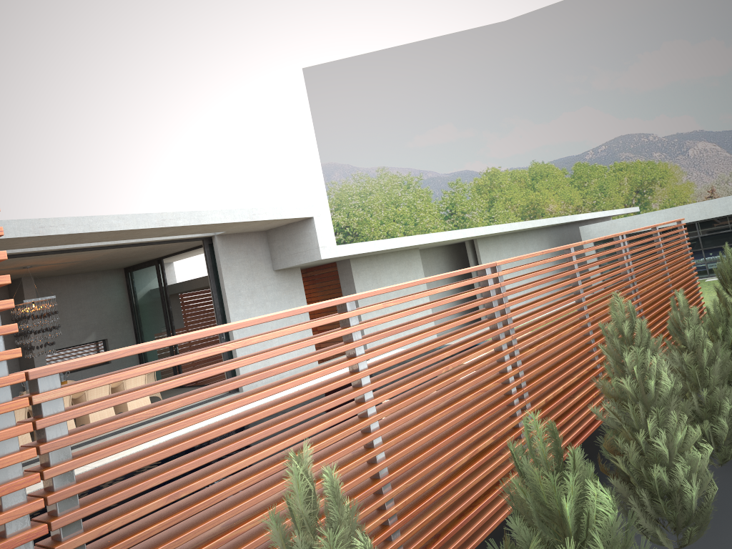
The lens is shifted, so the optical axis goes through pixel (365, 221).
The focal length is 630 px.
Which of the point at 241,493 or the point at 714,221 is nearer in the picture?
the point at 241,493

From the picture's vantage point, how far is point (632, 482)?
4.71 meters

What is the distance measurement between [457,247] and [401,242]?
8467 millimetres

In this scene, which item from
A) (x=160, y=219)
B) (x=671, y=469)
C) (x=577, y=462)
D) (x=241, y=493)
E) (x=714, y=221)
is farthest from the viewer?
(x=714, y=221)

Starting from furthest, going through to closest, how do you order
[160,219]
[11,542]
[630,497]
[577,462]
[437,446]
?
[160,219] > [630,497] > [437,446] > [577,462] > [11,542]

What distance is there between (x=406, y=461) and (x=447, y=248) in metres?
19.6

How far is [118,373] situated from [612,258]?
629 cm

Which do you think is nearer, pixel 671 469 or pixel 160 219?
pixel 671 469

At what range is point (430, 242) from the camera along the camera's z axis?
16.8 metres

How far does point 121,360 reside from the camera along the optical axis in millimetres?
16089

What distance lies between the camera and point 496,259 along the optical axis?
897 inches

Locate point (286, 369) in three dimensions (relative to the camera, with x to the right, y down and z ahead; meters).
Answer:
(-0.39, 0.73, 3.11)

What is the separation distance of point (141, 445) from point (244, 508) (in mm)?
7565

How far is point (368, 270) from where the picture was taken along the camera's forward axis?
16887mm

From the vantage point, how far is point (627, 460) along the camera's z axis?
186 inches

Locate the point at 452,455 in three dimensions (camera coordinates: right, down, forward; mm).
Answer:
(553, 1503, 4054)

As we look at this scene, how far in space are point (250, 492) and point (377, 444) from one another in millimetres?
895

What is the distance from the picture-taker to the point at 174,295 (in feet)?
58.0

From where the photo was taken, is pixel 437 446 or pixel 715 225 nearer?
pixel 437 446

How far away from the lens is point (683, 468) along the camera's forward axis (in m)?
4.59

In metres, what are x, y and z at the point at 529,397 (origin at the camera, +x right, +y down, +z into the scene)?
(1.31, 1.41, 5.06)

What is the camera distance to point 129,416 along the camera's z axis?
8.02 feet

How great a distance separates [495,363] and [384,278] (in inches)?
489
